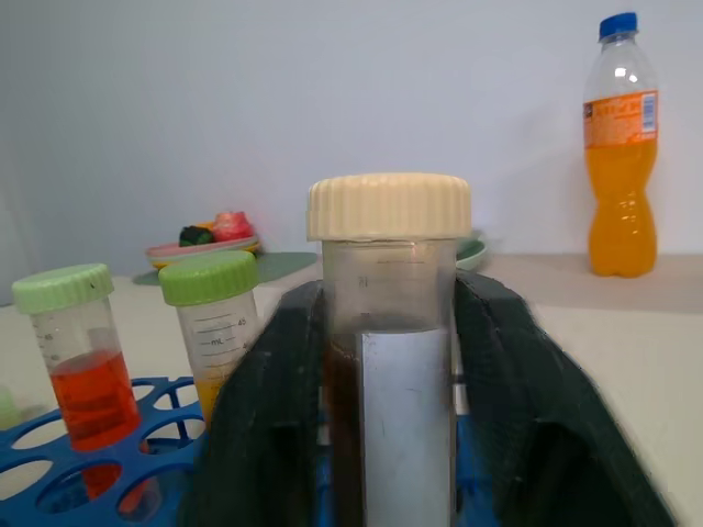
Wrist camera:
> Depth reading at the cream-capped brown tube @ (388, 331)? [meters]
0.086 meters
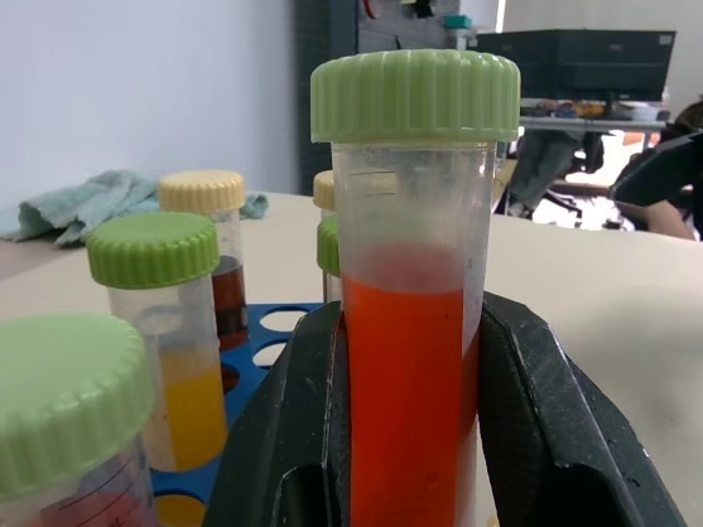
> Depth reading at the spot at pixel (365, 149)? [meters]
0.076 meters
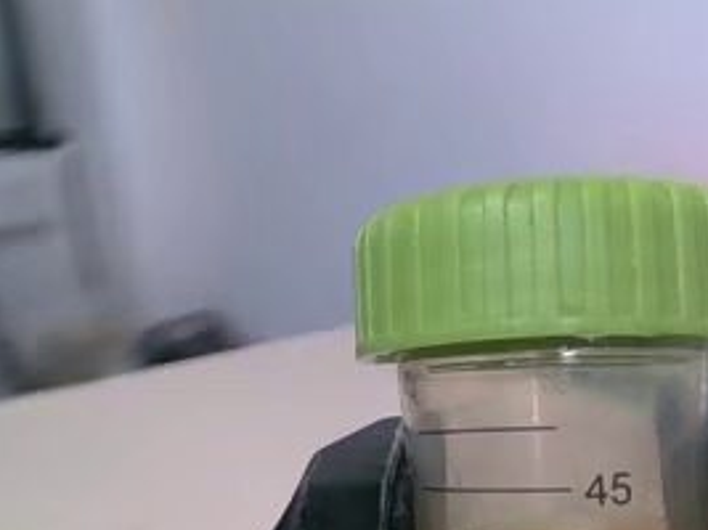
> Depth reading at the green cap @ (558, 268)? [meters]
0.078 meters
